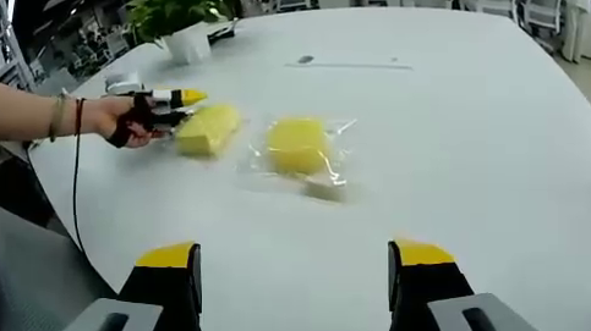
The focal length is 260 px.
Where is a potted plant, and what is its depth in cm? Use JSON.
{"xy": [185, 1], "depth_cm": 68.7}
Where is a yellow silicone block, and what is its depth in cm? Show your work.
Pixel: (296, 139)
Endpoints: (267, 146), (327, 146)
Apparent size = 327 - 267 = 60 px
Physical size: about 7.5 cm
Distance from the camera = focal length * physical size / apparent size = 260 * 7.5 / 60 = 32.5 cm
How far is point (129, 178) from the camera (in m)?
0.389
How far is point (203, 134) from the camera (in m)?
0.372
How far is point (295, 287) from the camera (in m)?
0.209
